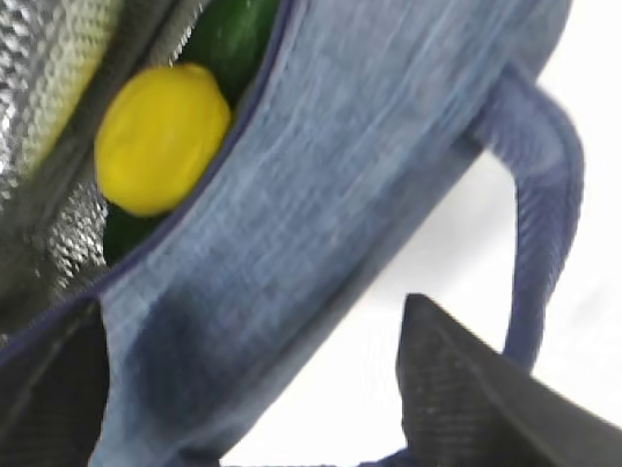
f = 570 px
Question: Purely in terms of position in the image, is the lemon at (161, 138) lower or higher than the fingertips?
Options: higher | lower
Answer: higher

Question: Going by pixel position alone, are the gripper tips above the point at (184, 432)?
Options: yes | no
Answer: yes

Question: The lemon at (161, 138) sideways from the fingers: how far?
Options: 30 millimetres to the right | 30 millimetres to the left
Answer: 30 millimetres to the left

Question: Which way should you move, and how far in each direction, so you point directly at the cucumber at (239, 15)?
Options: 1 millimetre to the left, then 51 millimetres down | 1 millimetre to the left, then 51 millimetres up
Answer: 1 millimetre to the left, then 51 millimetres up

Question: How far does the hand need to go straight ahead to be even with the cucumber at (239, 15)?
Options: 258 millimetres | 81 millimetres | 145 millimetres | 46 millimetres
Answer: 145 millimetres

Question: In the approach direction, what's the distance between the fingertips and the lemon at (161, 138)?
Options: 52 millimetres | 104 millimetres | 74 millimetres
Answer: 104 millimetres

